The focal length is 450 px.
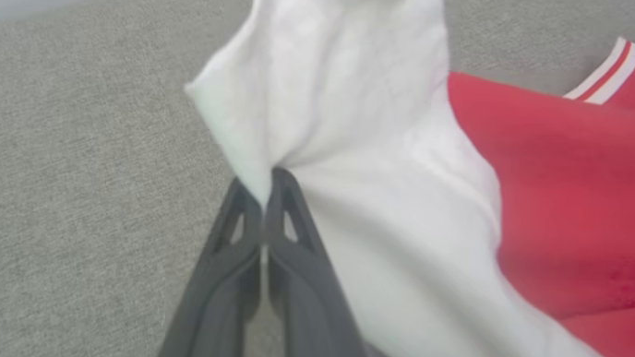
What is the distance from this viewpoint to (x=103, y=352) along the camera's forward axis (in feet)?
0.54

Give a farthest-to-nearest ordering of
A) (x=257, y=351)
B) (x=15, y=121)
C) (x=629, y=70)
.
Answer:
(x=629, y=70)
(x=15, y=121)
(x=257, y=351)

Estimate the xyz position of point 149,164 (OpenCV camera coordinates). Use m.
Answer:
(-0.080, -0.007, 0.209)

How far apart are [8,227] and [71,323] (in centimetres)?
5.6

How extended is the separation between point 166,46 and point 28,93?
0.08 m

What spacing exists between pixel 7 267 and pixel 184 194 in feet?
0.25

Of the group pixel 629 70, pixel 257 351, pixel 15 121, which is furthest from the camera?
pixel 629 70

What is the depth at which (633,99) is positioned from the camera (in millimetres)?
256

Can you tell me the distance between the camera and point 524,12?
0.30 meters

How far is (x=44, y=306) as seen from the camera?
0.557ft

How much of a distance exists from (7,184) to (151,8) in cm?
14.6

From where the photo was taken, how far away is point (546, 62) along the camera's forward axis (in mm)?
271

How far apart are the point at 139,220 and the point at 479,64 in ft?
0.67

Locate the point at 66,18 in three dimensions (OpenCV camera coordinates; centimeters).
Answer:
(-16.3, -10.4, 27.4)

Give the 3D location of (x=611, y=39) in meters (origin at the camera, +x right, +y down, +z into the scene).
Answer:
(0.185, -0.088, 0.289)

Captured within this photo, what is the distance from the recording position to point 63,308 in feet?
0.56

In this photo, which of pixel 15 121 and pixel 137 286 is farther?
pixel 15 121

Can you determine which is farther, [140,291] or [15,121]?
[15,121]

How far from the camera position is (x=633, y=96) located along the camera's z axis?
0.26 metres

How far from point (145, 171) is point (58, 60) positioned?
0.11 m

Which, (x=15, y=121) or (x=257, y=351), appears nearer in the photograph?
(x=257, y=351)

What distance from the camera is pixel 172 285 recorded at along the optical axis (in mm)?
179

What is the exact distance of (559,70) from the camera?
267mm
